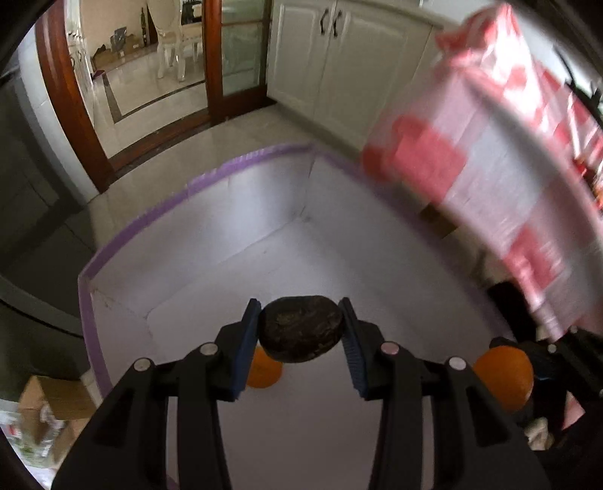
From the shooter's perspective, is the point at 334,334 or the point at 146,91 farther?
the point at 146,91

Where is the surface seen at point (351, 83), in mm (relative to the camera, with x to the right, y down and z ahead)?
(207, -657, 745)

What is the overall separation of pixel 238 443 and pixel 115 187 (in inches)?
48.04

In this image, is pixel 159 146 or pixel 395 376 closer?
pixel 395 376

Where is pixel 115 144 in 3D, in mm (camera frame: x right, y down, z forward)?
(-1179, -656, 1016)

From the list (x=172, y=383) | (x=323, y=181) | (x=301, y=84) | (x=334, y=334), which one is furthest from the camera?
(x=301, y=84)

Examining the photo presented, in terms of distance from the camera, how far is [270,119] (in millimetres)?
1195

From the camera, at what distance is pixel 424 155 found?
110 mm

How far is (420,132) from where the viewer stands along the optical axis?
0.108 metres

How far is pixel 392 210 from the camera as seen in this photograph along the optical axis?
18.9cm

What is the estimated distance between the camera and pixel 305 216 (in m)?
0.298

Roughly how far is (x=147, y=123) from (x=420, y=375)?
173.9 centimetres

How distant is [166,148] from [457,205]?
131.5 centimetres

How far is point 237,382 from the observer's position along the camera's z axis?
0.222 ft

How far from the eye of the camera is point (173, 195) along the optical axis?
0.524 feet

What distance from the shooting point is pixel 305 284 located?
26.0 centimetres

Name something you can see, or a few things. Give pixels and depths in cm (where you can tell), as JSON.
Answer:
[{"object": "large orange", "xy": [503, 377]}, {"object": "cloth", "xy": [490, 170], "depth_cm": 9.8}, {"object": "small orange", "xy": [266, 371], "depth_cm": 18.7}]

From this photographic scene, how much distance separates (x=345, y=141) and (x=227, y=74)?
800 millimetres
